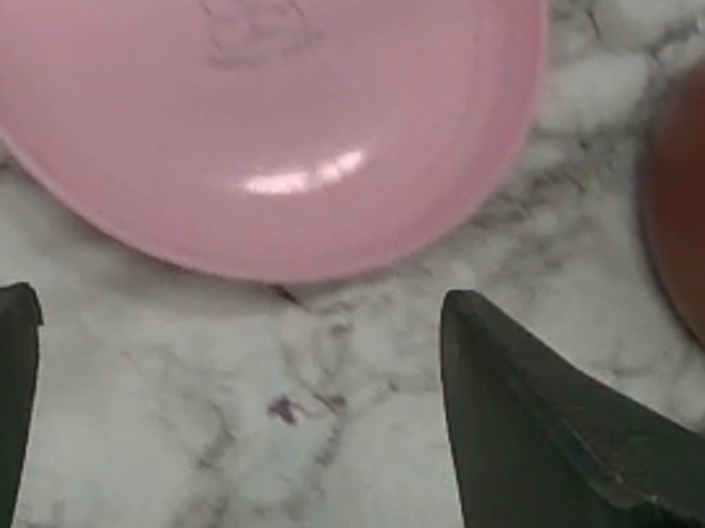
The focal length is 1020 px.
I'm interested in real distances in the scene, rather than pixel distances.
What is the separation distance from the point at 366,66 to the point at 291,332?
0.094 metres

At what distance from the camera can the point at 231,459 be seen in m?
0.299

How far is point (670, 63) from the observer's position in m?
0.399

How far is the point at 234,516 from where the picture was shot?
29.6 centimetres

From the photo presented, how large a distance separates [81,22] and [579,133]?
182 mm

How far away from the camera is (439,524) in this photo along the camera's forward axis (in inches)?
12.64

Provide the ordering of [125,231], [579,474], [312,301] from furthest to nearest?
1. [312,301]
2. [125,231]
3. [579,474]

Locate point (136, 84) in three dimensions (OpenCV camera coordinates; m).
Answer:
(-0.066, -0.055, 0.305)

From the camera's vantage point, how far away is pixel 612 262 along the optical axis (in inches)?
14.46

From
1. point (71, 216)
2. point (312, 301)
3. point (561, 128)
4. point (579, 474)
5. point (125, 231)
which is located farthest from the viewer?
point (561, 128)

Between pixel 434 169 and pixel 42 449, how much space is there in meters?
0.146

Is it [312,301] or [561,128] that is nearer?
[312,301]

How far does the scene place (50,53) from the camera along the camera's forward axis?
0.294 m

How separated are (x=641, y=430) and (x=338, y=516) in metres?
0.224

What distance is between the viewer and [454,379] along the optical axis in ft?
0.464

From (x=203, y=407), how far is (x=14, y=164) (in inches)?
3.56

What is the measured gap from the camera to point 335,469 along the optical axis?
31.1cm

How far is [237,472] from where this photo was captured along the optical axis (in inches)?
11.79

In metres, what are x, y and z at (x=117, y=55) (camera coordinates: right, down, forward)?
(-0.072, -0.064, 0.304)

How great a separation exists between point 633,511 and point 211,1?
0.904 feet

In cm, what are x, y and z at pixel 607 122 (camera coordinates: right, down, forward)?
(9.4, -5.3, 38.0)

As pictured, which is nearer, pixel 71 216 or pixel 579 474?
pixel 579 474

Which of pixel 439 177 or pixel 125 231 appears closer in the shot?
pixel 125 231
